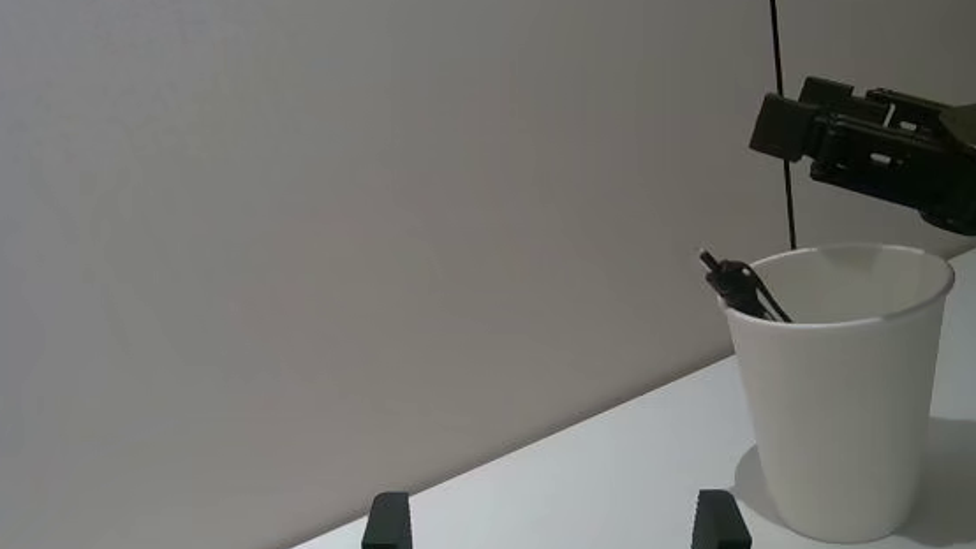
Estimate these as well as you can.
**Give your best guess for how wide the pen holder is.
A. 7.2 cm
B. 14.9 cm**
A

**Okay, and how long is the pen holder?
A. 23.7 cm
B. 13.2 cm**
B

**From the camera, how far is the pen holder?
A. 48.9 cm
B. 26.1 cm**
B

